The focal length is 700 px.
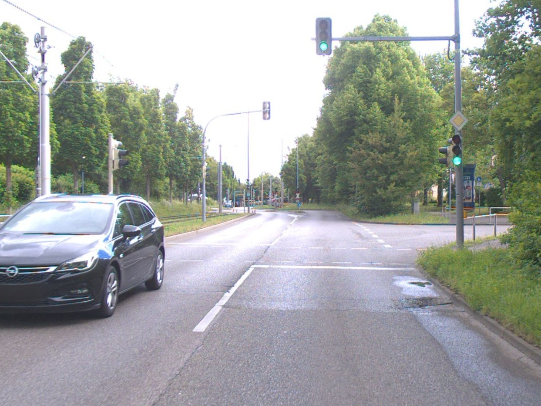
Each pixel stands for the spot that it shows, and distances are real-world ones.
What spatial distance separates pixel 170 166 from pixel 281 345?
228 ft

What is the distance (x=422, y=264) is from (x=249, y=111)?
2440 cm

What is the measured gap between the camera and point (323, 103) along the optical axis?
64026 millimetres

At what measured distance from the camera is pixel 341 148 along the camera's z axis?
58195 millimetres

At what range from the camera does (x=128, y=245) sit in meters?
9.64

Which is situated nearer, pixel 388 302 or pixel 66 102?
pixel 388 302

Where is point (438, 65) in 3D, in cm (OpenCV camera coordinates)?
(1881, -1460, 7723)

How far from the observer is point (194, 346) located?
7.31 m

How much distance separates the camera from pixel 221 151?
77.4 metres

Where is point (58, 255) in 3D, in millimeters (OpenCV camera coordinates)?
(-2523, 603, 8656)

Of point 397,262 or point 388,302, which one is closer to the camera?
point 388,302

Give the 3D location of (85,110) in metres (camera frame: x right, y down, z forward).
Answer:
(-11.90, -5.72, 46.63)

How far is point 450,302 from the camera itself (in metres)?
10.5

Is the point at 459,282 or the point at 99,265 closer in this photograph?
the point at 99,265

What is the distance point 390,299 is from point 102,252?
14.3 ft

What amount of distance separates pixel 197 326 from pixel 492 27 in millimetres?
10360

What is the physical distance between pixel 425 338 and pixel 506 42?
10.3m

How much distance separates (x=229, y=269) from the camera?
14792 millimetres

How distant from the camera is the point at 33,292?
859cm

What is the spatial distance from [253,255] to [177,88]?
61.0 meters

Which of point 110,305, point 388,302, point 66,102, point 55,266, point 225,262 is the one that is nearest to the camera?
point 55,266

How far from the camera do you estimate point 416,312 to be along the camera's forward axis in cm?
950

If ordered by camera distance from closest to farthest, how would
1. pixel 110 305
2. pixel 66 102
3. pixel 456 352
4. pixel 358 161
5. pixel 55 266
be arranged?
pixel 456 352 < pixel 55 266 < pixel 110 305 < pixel 66 102 < pixel 358 161
